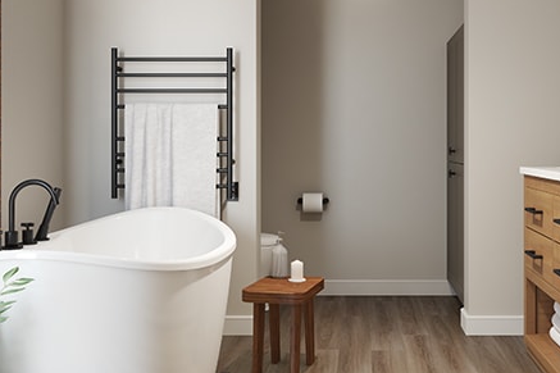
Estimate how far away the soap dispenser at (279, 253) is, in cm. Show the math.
Edges: (282, 234), (279, 278)
Physical size ~ 26.7 cm
Size in the image = sqrt((282 - 279)**2 + (278 - 234)**2) = 44 px
Focal length ~ 800 px
Distance = focal length * physical size / size in the image = 800 * 26.7 / 44 = 485.5 cm
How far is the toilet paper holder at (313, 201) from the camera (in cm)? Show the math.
Edges: (297, 203), (329, 203)
Physical size ~ 22.2 cm
Size in the image = 329 - 297 = 32 px
Distance = focal length * physical size / size in the image = 800 * 22.2 / 32 = 555.0 cm
